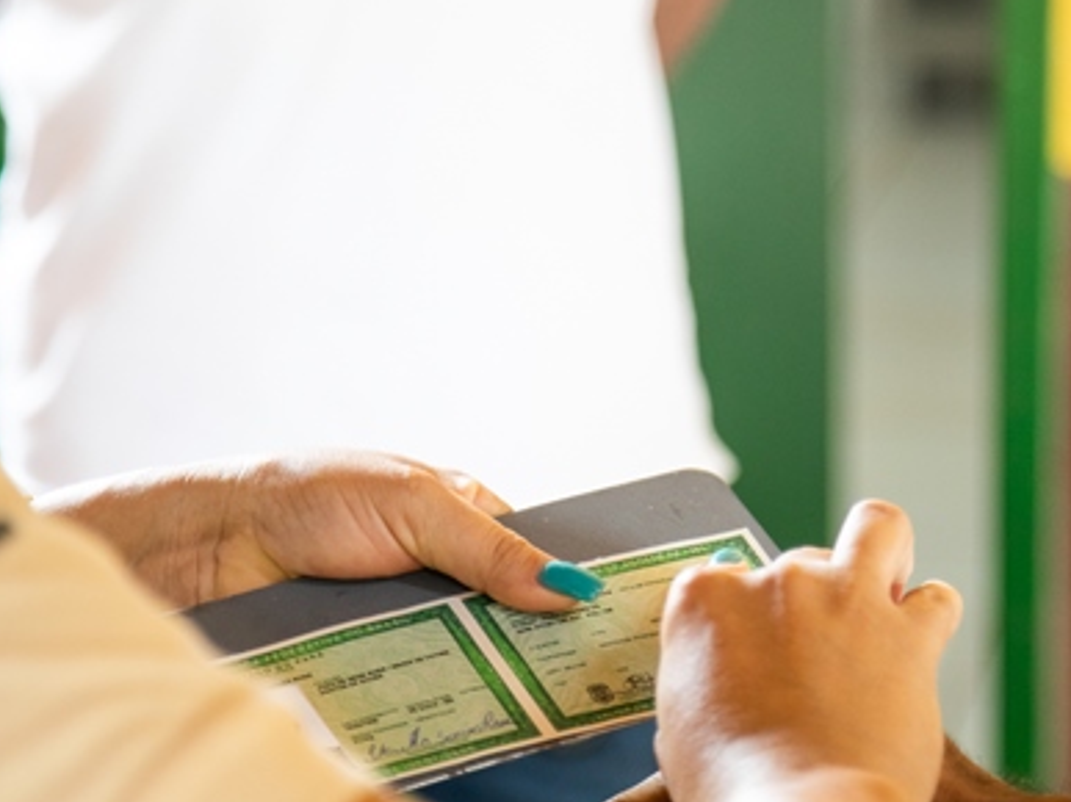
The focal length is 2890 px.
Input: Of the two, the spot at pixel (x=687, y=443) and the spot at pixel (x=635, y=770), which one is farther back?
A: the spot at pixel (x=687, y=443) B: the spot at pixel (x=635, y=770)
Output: A: the spot at pixel (x=687, y=443)
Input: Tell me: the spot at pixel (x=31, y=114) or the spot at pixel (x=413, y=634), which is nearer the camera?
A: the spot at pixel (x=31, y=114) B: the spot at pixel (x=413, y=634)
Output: B: the spot at pixel (x=413, y=634)
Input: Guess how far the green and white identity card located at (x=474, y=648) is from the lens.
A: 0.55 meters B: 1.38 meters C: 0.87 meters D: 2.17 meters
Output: C: 0.87 meters
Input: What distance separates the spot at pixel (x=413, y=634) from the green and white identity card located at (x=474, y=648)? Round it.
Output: 0.02 meters
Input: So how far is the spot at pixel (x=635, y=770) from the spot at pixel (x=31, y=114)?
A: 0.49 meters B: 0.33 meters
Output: A: 0.49 meters
